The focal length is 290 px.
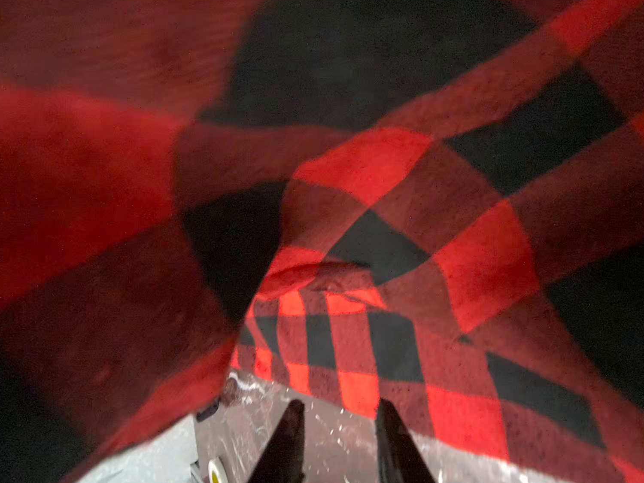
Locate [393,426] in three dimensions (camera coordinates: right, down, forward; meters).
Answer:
(0.019, 0.047, 0.076)

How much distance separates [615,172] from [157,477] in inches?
34.04

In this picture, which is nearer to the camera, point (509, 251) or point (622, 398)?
point (622, 398)

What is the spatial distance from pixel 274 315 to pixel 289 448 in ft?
0.700

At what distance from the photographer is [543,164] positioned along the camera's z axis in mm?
93

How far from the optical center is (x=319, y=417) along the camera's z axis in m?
0.249

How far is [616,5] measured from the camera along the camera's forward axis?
71mm

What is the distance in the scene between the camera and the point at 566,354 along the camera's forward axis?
0.304 ft

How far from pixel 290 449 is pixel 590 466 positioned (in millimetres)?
113

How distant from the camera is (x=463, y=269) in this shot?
124 millimetres

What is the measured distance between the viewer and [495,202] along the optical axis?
107 mm

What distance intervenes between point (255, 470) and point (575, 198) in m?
0.117

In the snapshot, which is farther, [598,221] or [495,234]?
[495,234]

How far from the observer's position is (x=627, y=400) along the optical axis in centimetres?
8.0

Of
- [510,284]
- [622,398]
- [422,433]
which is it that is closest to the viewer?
[622,398]

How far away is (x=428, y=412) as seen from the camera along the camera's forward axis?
15.0cm

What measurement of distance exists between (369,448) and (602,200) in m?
0.199

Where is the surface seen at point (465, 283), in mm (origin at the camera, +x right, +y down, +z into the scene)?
(64, 17, 125)

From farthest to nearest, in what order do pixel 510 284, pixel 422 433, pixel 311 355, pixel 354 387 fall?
pixel 311 355, pixel 354 387, pixel 422 433, pixel 510 284

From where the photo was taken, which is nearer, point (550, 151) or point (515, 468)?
point (550, 151)

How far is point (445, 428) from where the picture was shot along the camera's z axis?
5.63 inches

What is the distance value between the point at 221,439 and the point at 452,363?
47.4 cm

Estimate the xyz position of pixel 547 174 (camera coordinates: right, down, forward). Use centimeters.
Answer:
(7.6, -2.1, 9.3)
